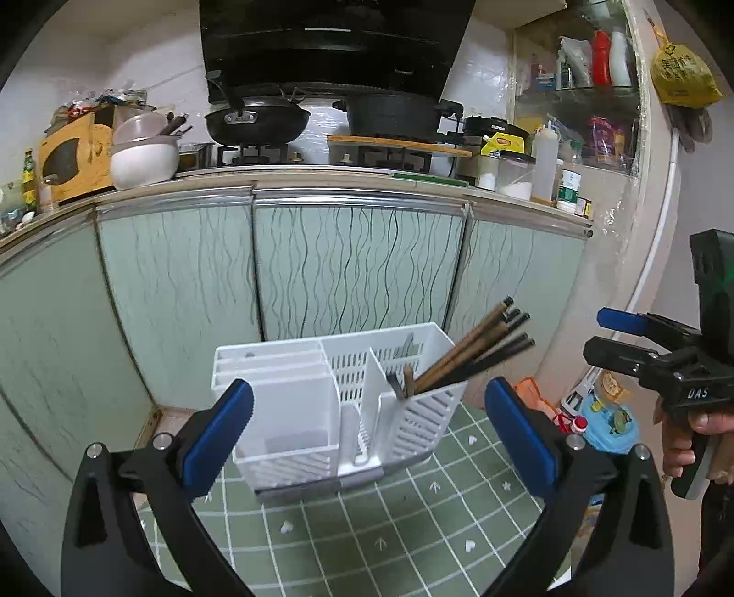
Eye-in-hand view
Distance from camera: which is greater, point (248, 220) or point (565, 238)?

point (565, 238)

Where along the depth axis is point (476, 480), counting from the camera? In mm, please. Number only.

315

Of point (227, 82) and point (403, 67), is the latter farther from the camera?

yes

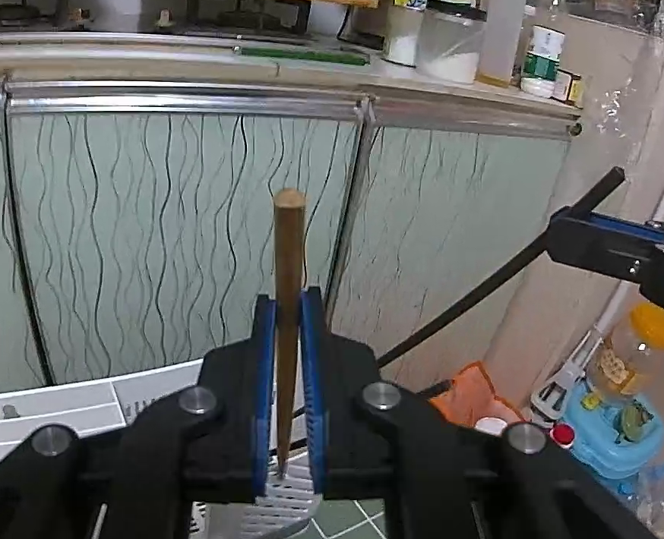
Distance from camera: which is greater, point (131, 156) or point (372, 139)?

point (372, 139)

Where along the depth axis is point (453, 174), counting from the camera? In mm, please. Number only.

681

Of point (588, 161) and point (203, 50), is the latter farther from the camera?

no

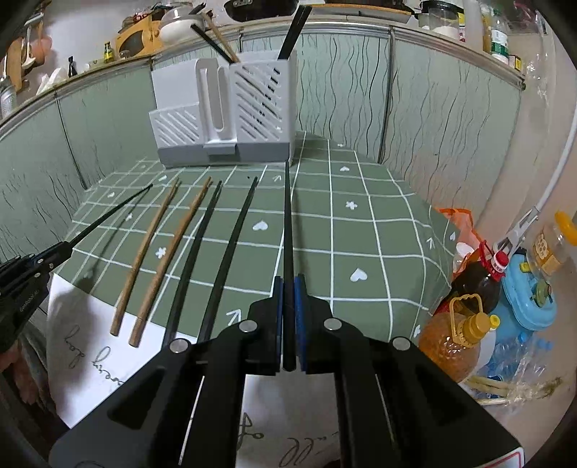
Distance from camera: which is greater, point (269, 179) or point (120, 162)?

point (120, 162)

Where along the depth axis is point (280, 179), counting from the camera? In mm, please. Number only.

301

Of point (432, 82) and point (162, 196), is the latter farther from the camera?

no

